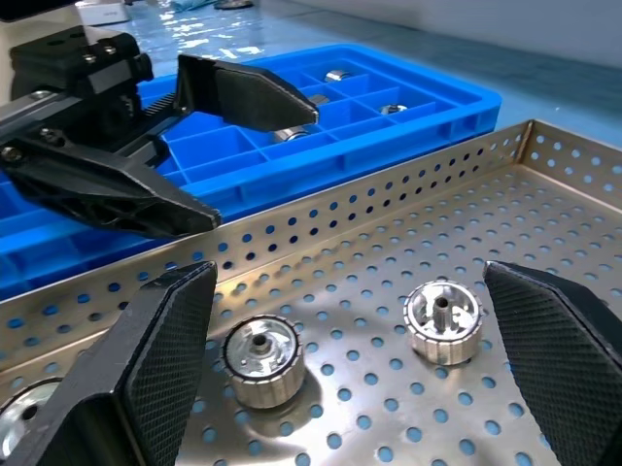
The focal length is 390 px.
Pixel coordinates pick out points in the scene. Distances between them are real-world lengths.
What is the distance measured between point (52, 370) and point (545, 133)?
1.218 feet

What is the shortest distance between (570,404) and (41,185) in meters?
0.154

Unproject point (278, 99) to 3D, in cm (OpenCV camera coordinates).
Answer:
(-1.2, -5.8, 16.7)

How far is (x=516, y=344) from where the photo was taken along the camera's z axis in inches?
3.41

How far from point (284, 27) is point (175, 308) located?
888 mm

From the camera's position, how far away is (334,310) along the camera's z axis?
0.216 m

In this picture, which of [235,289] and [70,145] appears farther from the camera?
[235,289]

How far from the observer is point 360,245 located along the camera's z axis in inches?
10.21

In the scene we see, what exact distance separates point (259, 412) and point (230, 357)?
3.2 cm

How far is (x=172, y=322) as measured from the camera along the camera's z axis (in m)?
0.073

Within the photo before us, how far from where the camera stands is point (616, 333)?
0.211 feet

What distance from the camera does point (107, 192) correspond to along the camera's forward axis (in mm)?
121

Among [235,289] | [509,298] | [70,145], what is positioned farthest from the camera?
[235,289]

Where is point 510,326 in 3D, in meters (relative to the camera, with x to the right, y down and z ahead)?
(0.048, 0.022, 0.089)

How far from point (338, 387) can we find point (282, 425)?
31mm

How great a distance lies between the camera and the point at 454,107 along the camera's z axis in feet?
1.090

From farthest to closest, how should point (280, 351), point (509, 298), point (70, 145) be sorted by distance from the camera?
1. point (280, 351)
2. point (70, 145)
3. point (509, 298)

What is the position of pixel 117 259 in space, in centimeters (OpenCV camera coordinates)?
(-10.2, 1.5, 20.6)

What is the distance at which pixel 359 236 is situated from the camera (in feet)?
0.873

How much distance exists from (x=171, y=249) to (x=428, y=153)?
194mm

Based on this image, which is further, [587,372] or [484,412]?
[484,412]

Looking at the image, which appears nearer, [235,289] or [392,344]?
[392,344]

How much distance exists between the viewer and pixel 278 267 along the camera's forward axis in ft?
0.806
